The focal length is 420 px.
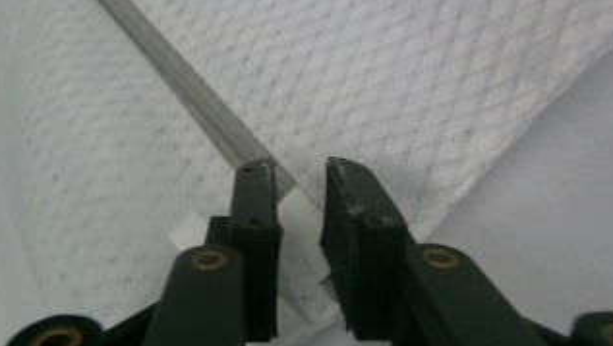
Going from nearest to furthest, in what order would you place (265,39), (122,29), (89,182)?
(89,182)
(265,39)
(122,29)

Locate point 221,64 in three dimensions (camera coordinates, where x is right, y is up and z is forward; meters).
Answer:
(-0.028, 0.035, 0.136)

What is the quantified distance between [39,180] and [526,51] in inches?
5.32

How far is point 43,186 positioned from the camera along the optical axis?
0.12m

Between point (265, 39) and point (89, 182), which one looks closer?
point (89, 182)

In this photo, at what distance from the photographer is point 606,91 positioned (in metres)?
0.11

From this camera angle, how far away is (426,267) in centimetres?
6.7

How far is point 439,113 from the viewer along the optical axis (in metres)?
0.10

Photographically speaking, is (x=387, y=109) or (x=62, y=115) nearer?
(x=387, y=109)

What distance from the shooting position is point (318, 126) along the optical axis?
11.1 centimetres

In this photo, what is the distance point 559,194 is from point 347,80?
0.197ft

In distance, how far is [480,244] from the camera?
106 millimetres

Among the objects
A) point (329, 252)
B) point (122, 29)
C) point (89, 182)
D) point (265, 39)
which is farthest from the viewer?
point (122, 29)

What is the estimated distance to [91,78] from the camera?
0.448 feet

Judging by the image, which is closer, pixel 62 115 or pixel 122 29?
pixel 62 115

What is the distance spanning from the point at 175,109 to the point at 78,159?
32mm

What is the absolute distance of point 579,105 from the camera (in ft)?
0.37

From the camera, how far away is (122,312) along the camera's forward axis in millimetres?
95

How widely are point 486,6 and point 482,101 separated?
0.090 ft

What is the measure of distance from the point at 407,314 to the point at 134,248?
0.220 ft

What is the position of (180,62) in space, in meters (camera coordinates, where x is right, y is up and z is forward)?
(-0.043, 0.038, 0.142)

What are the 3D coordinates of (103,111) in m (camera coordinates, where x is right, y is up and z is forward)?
(-0.063, 0.019, 0.127)
